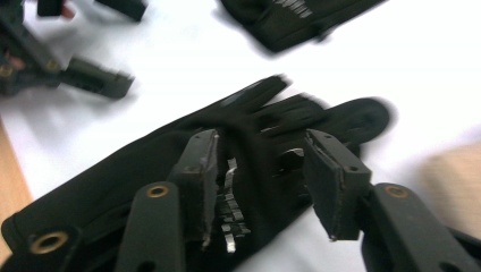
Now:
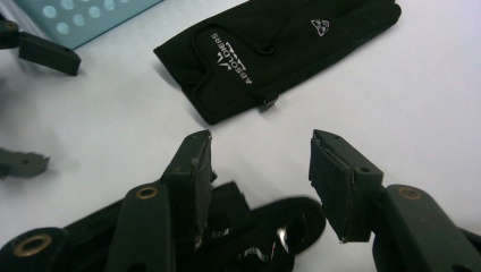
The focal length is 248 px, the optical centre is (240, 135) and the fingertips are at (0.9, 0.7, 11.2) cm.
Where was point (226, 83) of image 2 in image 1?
[284, 16]
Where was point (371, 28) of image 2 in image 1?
out of view
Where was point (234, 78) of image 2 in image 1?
[289, 14]
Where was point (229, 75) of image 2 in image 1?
[286, 10]
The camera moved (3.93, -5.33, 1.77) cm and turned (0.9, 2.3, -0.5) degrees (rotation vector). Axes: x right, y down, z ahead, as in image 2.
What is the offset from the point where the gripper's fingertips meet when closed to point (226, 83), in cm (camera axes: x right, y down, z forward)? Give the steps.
In image 1: (284, 16)
Lens distortion: small
Without the rotation = (284, 16) rotated by (-0.9, -2.3, 0.5) degrees = (275, 22)
Shift in y = 22 − 83 = -61 px
Pixels from centre = 22 − 135 = -113 px
Depth = (focal length × move down − pixels from centre × move ahead) ÷ shift = (248 × (-5.33) − (-113) × 1.77) ÷ (-61) = (-1321.84 − (-200.01)) ÷ (-61) = -1121.83 ÷ (-61) = 18.4 cm
Right of the camera = (x − centre x) × depth ÷ focal length = (226 − 240) × 18.4 ÷ 248 = -1.0 cm
Down from the camera = (y − centre y) × depth ÷ focal length = (83 − 135) × 18.4 ÷ 248 = -3.9 cm
Offset = (right, down, depth) − fingertips = (-1.0, -3.9, 18.4) − (0.9, 0.7, 11.2) = (-1.9, -4.6, 7.2) cm
Between the fingers? no
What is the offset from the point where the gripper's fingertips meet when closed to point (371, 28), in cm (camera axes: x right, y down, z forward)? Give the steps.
In image 1: out of view, so can't triangulate
Depth ≈ 19.7 cm
Right of the camera ≈ 10.6 cm
Down from the camera ≈ -8.6 cm
Offset = (right, down, depth) − fingertips = (10.6, -8.6, 19.7) − (0.9, 0.7, 11.2) = (9.7, -9.3, 8.5) cm
Between the fingers? no
